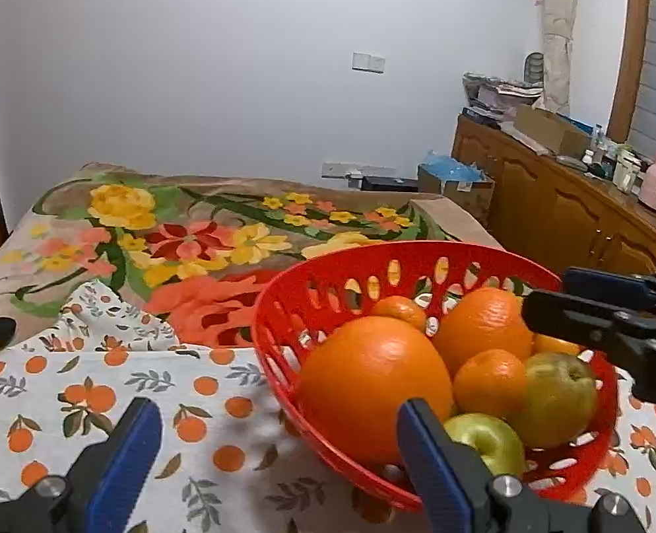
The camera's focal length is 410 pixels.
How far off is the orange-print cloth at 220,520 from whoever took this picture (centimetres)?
19.7 cm
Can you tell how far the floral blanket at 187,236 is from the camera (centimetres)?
101.2 cm
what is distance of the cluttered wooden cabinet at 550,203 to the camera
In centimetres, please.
154.3 cm
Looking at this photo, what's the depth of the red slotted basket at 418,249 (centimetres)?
33.1 cm
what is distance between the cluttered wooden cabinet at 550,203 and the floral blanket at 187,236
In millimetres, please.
1440 mm
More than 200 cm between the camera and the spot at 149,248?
Nope
